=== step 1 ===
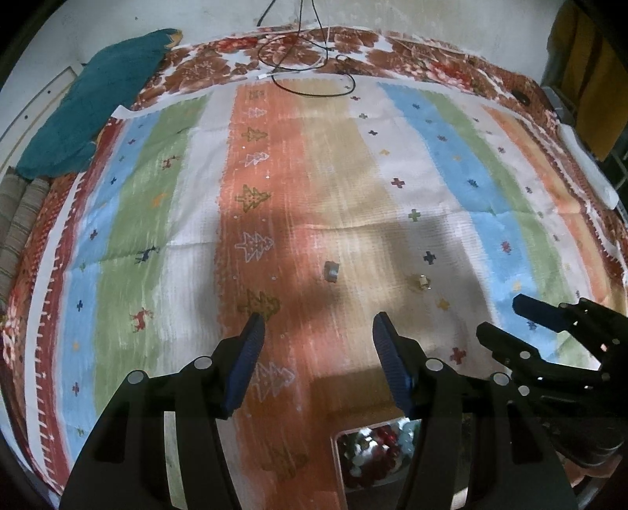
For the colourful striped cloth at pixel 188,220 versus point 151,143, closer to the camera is the colourful striped cloth at pixel 188,220.
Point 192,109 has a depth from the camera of 37.1 centimeters.
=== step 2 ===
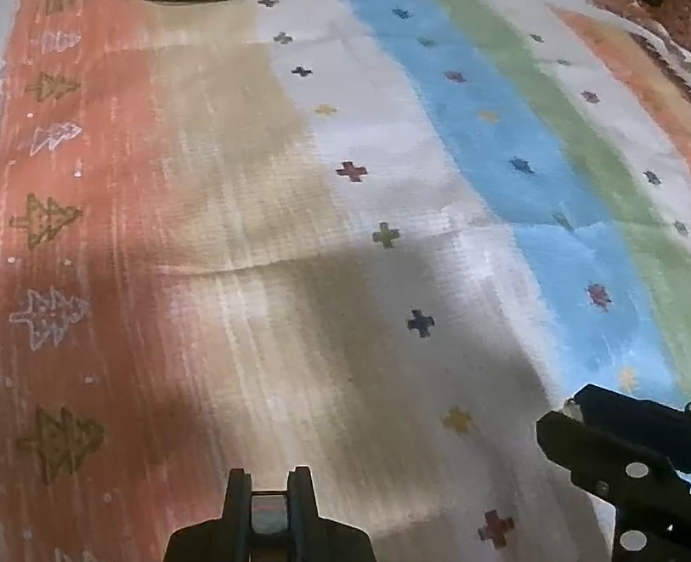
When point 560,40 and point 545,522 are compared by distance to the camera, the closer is point 545,522.
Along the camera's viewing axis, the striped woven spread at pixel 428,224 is 31.7 centimeters out.
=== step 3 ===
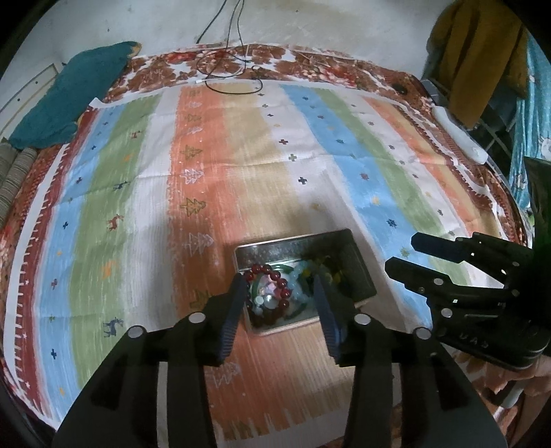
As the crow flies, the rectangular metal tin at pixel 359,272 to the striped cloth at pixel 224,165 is 27.8 centimeters.
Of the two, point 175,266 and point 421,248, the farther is point 175,266.
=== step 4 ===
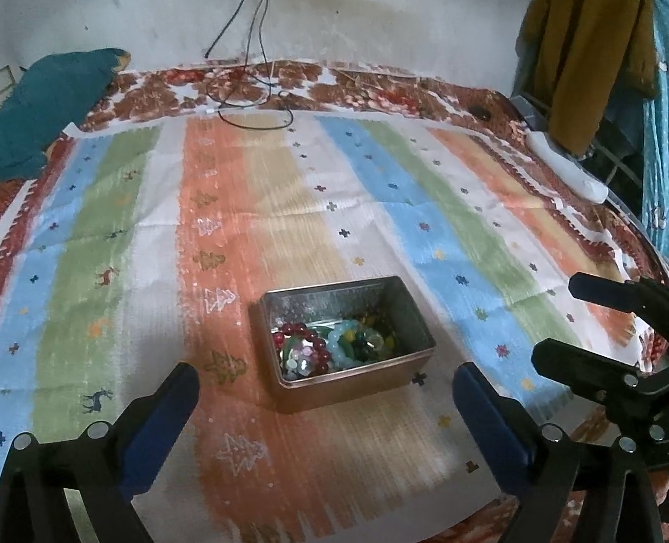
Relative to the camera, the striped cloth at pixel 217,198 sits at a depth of 44.6 centimeters.
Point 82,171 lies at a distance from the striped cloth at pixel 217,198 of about 32.6 centimeters.
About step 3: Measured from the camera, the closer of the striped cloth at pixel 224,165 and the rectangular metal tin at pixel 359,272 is the rectangular metal tin.
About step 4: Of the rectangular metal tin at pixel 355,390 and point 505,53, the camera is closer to the rectangular metal tin at pixel 355,390.
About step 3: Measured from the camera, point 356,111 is 58.4 centimeters away.
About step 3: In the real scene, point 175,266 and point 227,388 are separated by 15.9 centimeters, point to point.
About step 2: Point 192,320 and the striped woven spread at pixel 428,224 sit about 15.3 centimeters from each other.
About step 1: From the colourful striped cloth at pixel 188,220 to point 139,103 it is 49.3 centimeters.
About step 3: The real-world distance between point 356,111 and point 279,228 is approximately 53.5 centimeters.
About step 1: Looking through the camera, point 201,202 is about 26.6 centimeters away.
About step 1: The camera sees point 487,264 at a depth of 24.9 centimeters.
